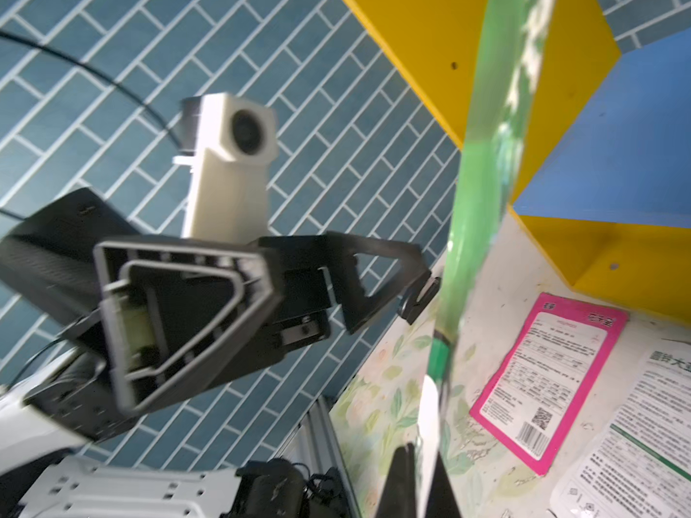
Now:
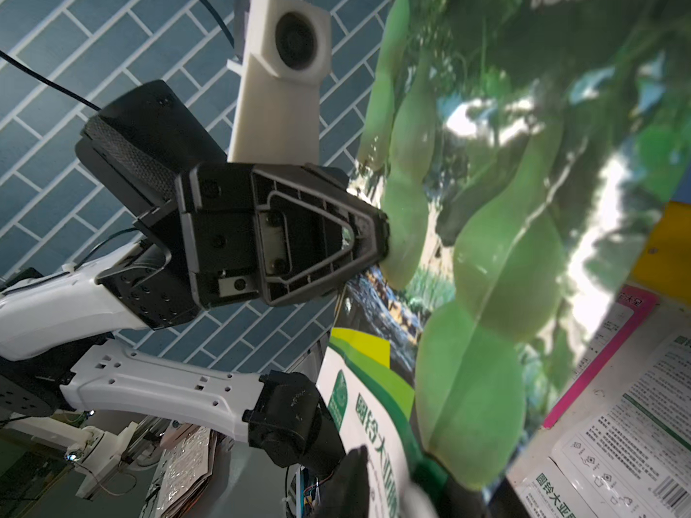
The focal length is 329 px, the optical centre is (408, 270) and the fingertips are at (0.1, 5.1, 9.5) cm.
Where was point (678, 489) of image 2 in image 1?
out of view
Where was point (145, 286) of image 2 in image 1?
[75, 400]
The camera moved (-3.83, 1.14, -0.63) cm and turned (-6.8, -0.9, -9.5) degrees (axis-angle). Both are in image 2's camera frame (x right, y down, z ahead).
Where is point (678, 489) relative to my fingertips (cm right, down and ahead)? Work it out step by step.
In image 1: out of view, so can't triangulate
Depth ≈ 24.2 cm
Right of the camera ≈ 19.9 cm
Down from the camera ≈ 15.0 cm
Offset = (right, down, depth) - fingertips = (19.9, 15.0, 24.2) - (0.1, 5.1, 9.5) = (19.8, 9.9, 14.7) cm
Between the fingers? no
